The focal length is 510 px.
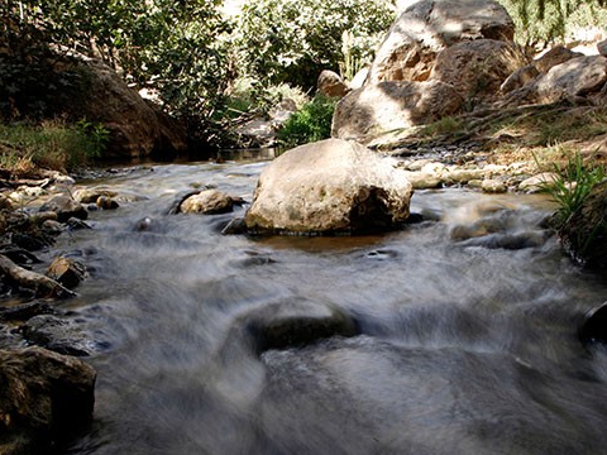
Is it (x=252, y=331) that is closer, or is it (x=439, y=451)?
(x=439, y=451)

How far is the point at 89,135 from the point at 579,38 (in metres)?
27.4

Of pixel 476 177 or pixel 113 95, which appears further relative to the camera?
pixel 113 95

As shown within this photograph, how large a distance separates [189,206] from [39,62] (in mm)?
7328

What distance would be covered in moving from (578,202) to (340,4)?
20.3 m

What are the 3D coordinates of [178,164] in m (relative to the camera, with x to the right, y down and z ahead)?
(-2.31, -1.17, 9.55)

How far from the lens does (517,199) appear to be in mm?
4507

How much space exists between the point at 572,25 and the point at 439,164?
22.1m

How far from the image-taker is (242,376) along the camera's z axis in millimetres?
2042

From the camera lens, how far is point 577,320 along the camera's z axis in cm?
228

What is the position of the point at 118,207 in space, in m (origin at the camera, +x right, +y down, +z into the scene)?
(-1.91, -0.20, 5.32)

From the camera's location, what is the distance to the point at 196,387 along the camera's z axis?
6.40 feet

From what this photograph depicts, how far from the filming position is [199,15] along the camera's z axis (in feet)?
40.2

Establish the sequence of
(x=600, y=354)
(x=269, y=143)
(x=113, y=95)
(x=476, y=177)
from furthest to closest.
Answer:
(x=269, y=143), (x=113, y=95), (x=476, y=177), (x=600, y=354)

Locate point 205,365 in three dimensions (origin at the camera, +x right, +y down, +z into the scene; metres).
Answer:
(-0.41, 0.58, 2.15)

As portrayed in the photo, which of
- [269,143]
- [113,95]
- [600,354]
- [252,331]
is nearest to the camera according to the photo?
[600,354]

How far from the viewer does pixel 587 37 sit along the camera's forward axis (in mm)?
26698

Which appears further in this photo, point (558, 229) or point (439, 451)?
point (558, 229)

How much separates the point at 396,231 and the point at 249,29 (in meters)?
12.2

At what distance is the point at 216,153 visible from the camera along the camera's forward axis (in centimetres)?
1302

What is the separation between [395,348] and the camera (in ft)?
7.29

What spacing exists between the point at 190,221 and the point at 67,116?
6.94 meters

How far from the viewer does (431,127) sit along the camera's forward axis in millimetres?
8663
